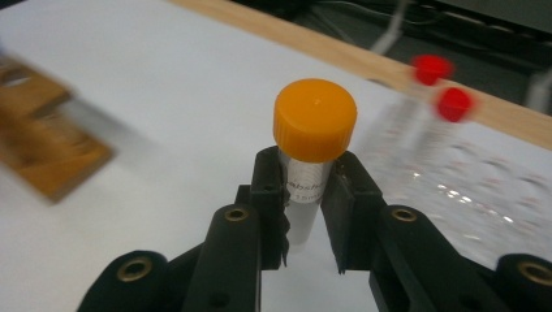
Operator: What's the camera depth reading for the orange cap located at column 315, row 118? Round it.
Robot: About 6 cm
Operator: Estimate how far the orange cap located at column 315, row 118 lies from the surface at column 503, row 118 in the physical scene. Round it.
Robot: About 42 cm
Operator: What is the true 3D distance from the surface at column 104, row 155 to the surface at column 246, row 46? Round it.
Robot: About 24 cm
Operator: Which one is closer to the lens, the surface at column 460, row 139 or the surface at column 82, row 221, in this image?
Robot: The surface at column 82, row 221
